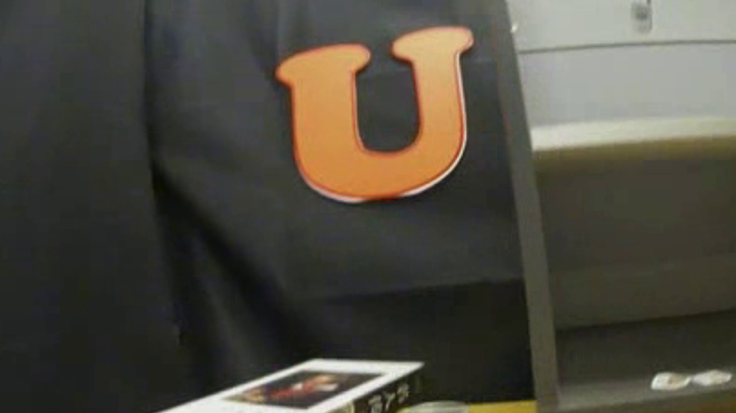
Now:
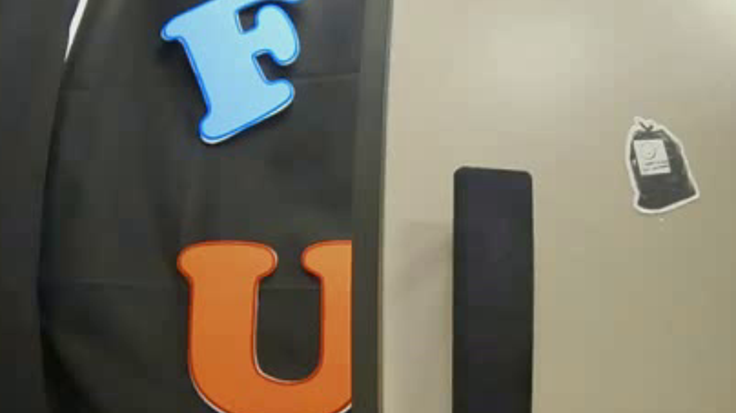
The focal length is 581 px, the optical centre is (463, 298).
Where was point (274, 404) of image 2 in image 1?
[381, 177]
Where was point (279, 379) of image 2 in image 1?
[384, 152]
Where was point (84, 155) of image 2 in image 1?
[178, 11]
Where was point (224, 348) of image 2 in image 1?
[328, 135]
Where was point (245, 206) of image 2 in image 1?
[332, 23]
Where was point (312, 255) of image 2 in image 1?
[401, 45]
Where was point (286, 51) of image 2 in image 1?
out of view
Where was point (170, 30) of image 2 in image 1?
out of view
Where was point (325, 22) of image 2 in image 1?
out of view
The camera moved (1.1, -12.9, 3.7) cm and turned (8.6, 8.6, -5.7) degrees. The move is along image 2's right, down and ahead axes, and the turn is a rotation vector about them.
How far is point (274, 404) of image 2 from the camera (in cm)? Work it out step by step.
In image 1: (381, 177)
Lens distortion: too large to triangulate
Depth ≈ 37.6 cm
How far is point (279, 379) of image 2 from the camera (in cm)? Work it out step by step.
In image 1: (384, 152)
Lens distortion: too large to triangulate
Depth ≈ 37.9 cm
